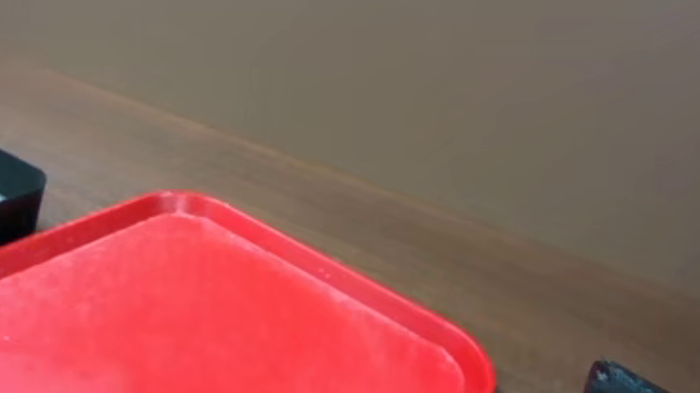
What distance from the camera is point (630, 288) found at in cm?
57.9

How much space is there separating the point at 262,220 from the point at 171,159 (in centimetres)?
13.0

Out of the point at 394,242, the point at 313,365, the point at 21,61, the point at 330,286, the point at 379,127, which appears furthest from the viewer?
the point at 21,61

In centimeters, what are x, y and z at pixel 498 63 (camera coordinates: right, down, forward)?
(13.4, -12.2, 57.2)

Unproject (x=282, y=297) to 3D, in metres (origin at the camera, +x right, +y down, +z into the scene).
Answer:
(-0.049, 0.071, 0.436)

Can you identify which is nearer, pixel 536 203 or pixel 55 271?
pixel 55 271

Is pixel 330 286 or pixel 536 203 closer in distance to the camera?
pixel 330 286

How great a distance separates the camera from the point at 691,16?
51.2 cm

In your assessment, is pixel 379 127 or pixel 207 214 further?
pixel 379 127

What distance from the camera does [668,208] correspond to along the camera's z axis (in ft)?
1.88

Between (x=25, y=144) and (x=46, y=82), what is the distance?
0.19m

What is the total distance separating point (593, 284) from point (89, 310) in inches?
16.64

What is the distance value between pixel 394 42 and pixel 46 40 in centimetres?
44.9

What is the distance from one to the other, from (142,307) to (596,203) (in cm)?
41.6

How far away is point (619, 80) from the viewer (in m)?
0.55

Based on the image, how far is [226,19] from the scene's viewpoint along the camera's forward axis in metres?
0.64

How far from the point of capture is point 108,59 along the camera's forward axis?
0.71 metres

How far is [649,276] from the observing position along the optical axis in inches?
23.61

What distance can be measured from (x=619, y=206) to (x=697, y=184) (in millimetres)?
63

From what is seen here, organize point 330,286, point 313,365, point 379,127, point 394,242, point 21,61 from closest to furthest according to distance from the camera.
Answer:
point 313,365 < point 330,286 < point 394,242 < point 379,127 < point 21,61

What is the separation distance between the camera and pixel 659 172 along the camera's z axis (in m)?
0.56

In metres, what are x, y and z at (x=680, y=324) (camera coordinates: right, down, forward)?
(0.272, 0.105, 0.544)

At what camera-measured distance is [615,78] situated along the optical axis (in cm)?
54.6
